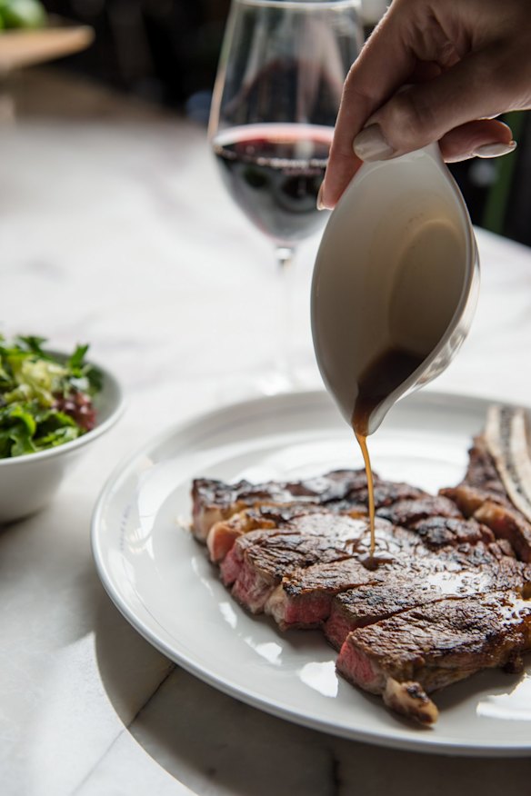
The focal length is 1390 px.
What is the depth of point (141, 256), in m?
0.992
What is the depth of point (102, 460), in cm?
71.3
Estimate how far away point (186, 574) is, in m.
0.601
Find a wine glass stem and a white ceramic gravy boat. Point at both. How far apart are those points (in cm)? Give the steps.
Wine glass stem: pixel (286, 313), depth ≈ 80.5 cm
White ceramic gravy boat: pixel (393, 275), depth ≈ 60.6 cm
Gap across the image ≈ 4.3 cm
Depth gap = 80.5 − 60.6 = 19.9 cm
Distance = √(gap across the image² + depth gap²) = √(4.3² + 19.9²) = 20.4 cm
